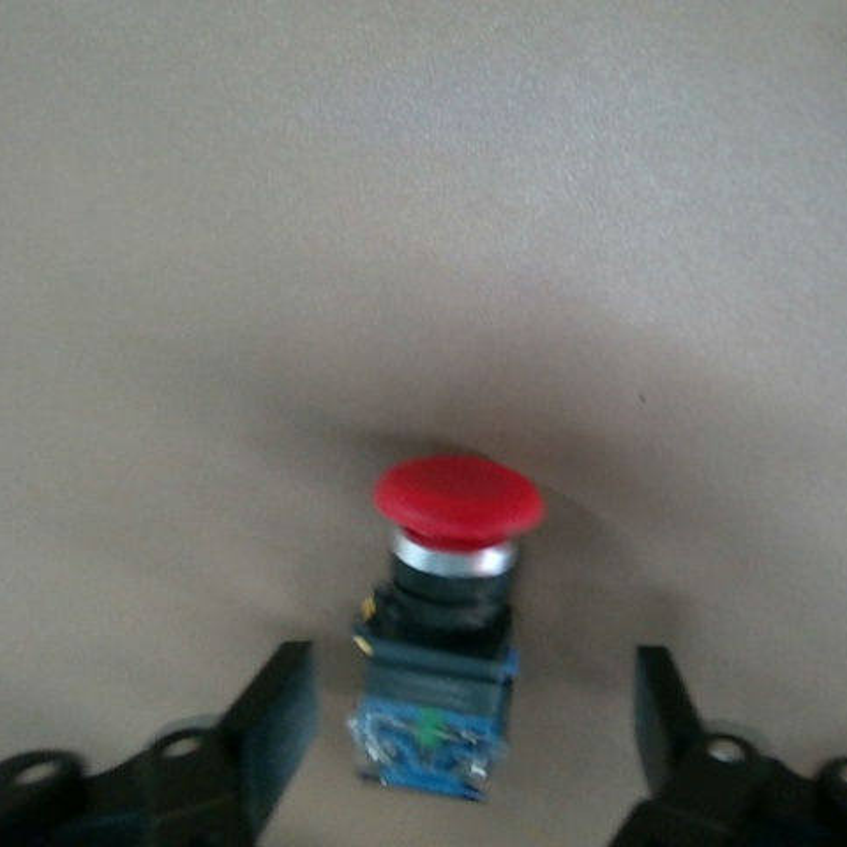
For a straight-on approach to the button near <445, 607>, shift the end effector 0.8 centimeters left and 1.8 centimeters up.
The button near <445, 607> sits 15.9 centimeters from the camera.
